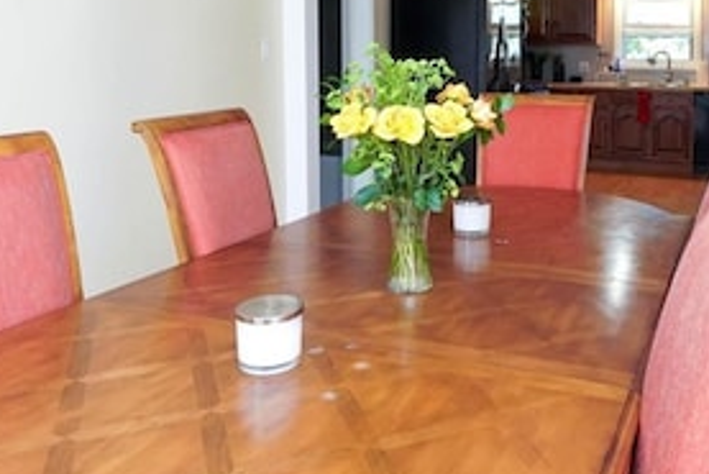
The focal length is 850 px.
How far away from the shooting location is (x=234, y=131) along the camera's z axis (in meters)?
2.40

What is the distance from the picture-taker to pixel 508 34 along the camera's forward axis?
6888mm

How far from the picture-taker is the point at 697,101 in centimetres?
794

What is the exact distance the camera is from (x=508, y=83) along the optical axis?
692 cm

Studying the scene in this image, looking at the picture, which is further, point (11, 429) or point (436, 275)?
point (436, 275)

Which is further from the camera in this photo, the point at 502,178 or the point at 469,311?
the point at 502,178

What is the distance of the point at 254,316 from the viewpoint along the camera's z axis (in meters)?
1.23

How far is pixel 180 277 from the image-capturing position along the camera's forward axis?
1.81 m

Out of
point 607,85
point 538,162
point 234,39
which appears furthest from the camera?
point 607,85

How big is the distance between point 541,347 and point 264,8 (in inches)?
138

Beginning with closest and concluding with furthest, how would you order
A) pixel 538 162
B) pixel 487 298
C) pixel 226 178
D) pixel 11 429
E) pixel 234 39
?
pixel 11 429 → pixel 487 298 → pixel 226 178 → pixel 538 162 → pixel 234 39

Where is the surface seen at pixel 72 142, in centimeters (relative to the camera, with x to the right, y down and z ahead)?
(-107, -37, 327)

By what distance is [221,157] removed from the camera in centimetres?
230

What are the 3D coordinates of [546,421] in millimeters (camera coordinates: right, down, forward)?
(243, 228, 1098)

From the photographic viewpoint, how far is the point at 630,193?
23.2ft

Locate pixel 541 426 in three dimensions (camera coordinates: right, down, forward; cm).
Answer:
(23, 23, 108)

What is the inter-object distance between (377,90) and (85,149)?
2.08 m

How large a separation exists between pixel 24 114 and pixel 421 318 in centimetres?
208

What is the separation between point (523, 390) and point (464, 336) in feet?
0.77

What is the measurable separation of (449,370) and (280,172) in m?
3.60

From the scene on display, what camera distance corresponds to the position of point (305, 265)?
1.89 metres

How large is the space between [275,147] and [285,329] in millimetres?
3587

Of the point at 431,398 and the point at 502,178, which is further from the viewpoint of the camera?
the point at 502,178
